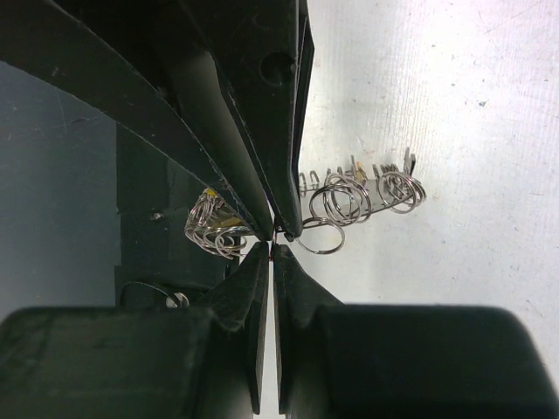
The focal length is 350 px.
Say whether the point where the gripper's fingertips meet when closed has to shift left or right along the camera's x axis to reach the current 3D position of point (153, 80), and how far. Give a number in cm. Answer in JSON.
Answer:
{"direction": "left", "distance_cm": 2.4}

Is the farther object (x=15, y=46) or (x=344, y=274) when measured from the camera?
(x=344, y=274)

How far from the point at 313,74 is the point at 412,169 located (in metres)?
0.134

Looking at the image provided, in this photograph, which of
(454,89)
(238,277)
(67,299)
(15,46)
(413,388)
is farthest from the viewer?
(67,299)

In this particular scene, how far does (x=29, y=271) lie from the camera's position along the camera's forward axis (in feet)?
1.499

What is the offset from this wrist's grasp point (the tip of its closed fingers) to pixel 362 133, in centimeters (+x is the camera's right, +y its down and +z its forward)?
(8.6, -9.2, 18.6)

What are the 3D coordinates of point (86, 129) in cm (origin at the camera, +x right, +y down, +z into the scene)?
(-22.7, -9.3, 40.4)

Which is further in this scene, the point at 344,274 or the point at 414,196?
the point at 344,274

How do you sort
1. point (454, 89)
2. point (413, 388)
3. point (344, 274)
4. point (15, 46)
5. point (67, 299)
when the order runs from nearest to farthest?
point (413, 388) → point (15, 46) → point (454, 89) → point (344, 274) → point (67, 299)

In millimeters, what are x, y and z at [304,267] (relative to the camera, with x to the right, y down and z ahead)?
(29, 63, 369)

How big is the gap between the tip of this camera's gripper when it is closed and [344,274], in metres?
0.229

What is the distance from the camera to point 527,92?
0.980ft

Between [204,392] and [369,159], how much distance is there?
31.9 centimetres

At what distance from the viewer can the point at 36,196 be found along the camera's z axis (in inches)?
17.14

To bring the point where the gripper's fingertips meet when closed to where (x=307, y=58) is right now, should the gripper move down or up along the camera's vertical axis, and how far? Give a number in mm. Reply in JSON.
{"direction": "up", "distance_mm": 76}

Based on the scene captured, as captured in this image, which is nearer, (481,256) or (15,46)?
(15,46)

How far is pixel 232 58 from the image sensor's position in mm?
72

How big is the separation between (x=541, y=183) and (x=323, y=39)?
0.240m

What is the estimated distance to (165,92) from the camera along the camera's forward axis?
0.079 metres

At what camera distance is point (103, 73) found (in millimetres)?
70

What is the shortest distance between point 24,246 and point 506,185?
0.568 meters

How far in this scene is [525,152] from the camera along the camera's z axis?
30.6cm

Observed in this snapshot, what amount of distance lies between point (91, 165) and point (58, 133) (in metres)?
0.058

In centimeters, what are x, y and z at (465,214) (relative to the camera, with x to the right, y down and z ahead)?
(17.8, 0.6, 32.5)

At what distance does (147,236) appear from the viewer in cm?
40.6

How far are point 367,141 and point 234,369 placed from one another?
0.310 metres

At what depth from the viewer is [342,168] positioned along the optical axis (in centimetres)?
34.4
